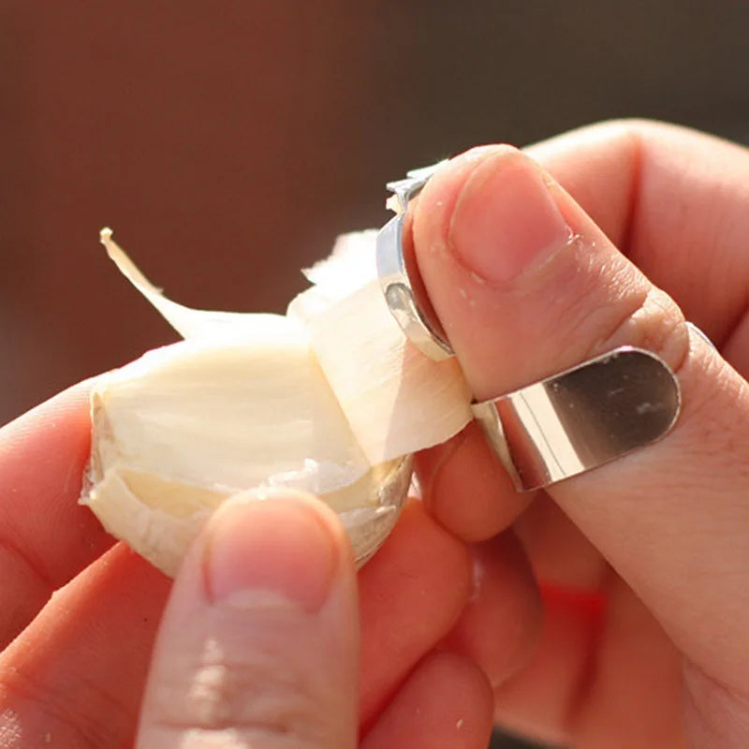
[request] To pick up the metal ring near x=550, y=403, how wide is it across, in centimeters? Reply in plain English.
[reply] The metal ring near x=550, y=403: about 2.3 cm.
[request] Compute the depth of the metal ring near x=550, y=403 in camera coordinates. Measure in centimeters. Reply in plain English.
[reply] The camera is 14.0 cm from the metal ring near x=550, y=403.
